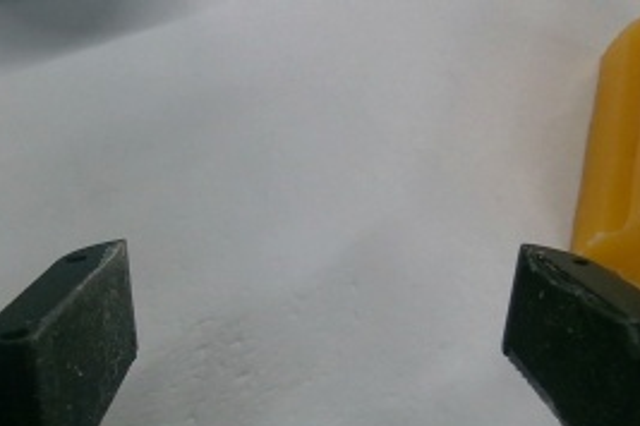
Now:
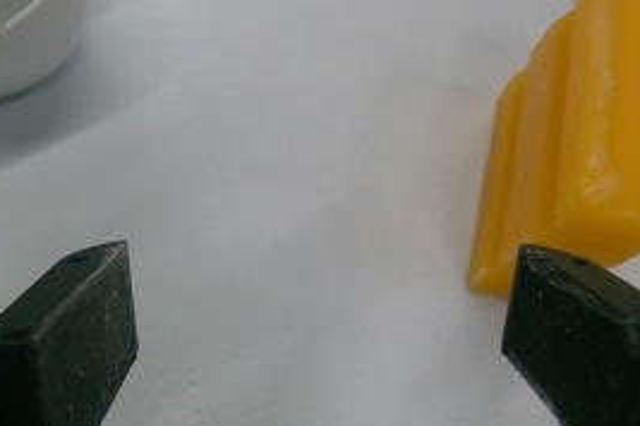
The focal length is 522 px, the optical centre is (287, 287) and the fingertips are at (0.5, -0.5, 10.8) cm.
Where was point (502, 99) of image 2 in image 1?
[609, 53]
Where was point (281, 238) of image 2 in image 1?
[352, 179]
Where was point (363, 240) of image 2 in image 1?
[448, 191]
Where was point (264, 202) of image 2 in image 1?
[334, 137]
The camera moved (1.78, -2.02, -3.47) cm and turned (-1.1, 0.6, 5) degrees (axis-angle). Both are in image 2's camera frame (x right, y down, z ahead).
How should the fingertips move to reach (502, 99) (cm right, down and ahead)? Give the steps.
Match in image 1: (609, 53)
Lens distortion: small
Without the rotation = (609, 53) rotated by (1.1, -0.6, -5) degrees = (582, 15)
Disparity in y = 15 - 99 = -84 px
Pixels from centre = 15 - 287 = -272 px
Depth = (focal length * move down - pixels from centre * move ahead) / disparity = (522 * (-2.02) - (-272) * (-3.47)) / (-84) = (-1054.44 - 943.84) / (-84) = -1998.28 / (-84) = 23.8 cm
Right of the camera = (x - centre x) * depth / focal length = (502 - 287) * 23.8 / 522 = 9.8 cm
Down from the camera = (y - centre y) * depth / focal length = (99 - 287) * 23.8 / 522 = -8.6 cm
From the fingertips = (right, down, depth) - fingertips = (9.8, -8.6, 23.8) - (0.5, -0.5, 10.8) = (9.3, -8.1, 13.0) cm
Would closing now pinch that exact spot? no
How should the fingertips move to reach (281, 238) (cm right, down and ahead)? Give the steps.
Match in image 1: (352, 179)
Lens distortion: small
Without the rotation = (352, 179) rotated by (1.1, -0.6, -5) degrees = (337, 164)
Disparity in y = 164 - 238 = -74 px
Pixels from centre = 164 - 287 = -123 px
Depth = (focal length * move down - pixels from centre * move ahead) / disparity = (522 * (-2.02) - (-123) * (-3.47)) / (-74) = (-1054.44 - 426.81) / (-74) = -1481.25 / (-74) = 20.0 cm
Right of the camera = (x - centre x) * depth / focal length = (281 - 287) * 20.0 / 522 = -0.2 cm
Down from the camera = (y - centre y) * depth / focal length = (238 - 287) * 20.0 / 522 = -1.9 cm
From the fingertips = (right, down, depth) - fingertips = (-0.2, -1.9, 20.0) - (0.5, -0.5, 10.8) = (-0.7, -1.4, 9.2) cm
Would closing now pinch that exact spot? no
